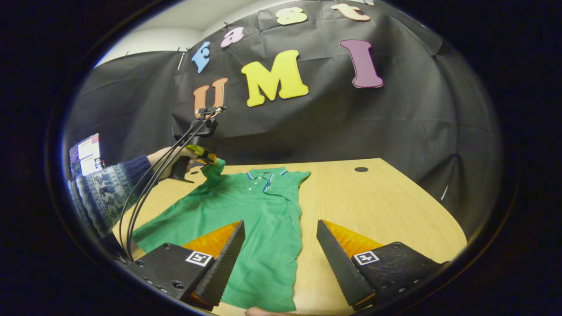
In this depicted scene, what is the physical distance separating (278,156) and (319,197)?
44.2cm

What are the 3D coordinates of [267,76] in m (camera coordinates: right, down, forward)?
(-0.068, -0.475, 0.640)

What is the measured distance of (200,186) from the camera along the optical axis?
0.484 m

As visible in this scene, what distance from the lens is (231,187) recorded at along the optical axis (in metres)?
0.476

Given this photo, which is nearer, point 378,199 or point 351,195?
point 378,199

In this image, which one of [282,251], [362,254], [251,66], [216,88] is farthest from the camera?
[216,88]

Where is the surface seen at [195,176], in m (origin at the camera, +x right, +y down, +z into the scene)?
(-0.444, 0.107, 0.666)

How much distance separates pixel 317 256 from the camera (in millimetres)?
173

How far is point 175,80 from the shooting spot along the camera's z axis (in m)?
0.848

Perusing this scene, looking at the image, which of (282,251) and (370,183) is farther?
(370,183)

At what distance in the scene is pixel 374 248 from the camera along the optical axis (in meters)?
0.073

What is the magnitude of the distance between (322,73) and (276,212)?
2.092 ft

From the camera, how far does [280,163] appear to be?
774mm

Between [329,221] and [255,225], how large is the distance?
0.499 ft

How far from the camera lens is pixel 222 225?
278mm

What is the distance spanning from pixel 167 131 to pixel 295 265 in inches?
46.83

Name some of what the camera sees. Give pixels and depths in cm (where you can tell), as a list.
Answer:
- shirt (260, 229): 25.6 cm
- knitted sleeve (105, 192)
- screen (84, 155)
- table (380, 206): 25.9 cm

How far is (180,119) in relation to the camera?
2.825 feet
